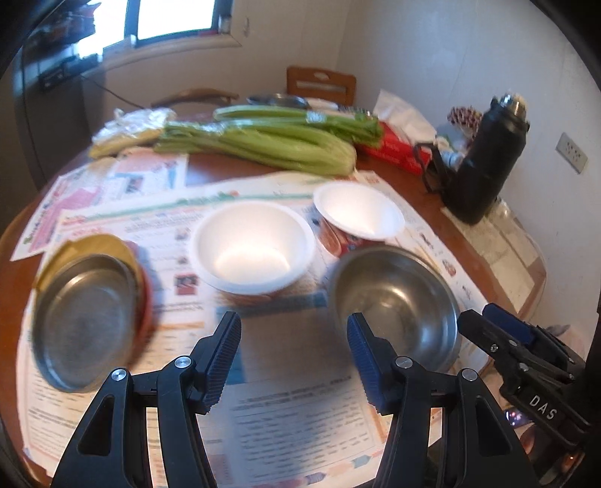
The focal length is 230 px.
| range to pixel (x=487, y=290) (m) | 0.272 |
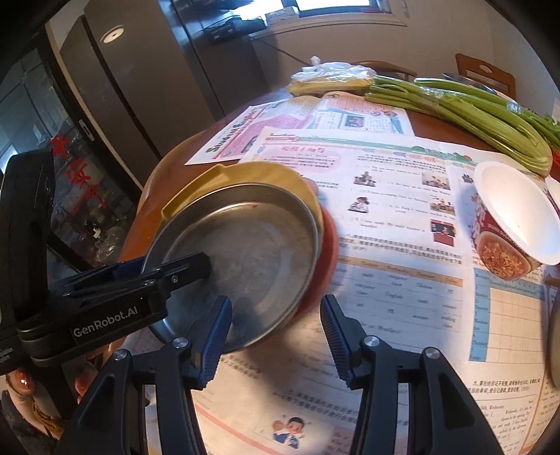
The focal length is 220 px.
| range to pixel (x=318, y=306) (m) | 0.145 |
